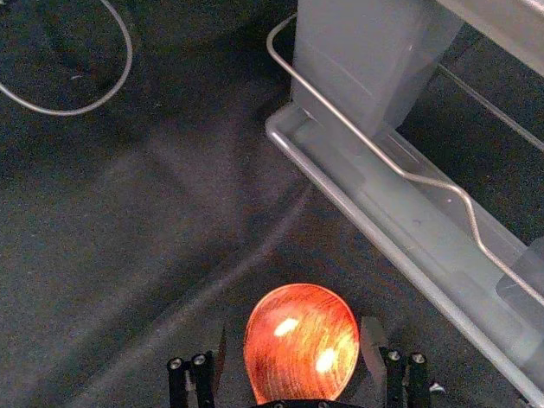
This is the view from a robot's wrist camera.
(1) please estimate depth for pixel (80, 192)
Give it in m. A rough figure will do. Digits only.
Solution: 0.24
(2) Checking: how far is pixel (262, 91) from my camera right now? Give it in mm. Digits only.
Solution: 262
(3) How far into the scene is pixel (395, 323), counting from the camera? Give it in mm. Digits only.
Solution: 211
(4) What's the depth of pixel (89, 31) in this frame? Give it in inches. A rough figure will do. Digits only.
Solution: 11
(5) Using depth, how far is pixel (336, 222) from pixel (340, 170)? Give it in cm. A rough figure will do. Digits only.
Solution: 4
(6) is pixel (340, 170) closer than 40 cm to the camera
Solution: Yes.
